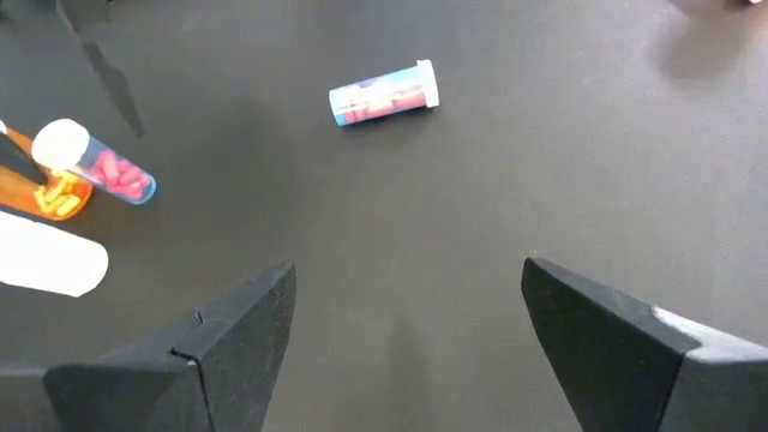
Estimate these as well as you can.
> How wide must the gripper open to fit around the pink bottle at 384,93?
2 cm
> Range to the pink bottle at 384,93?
23 cm
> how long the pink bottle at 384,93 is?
6 cm
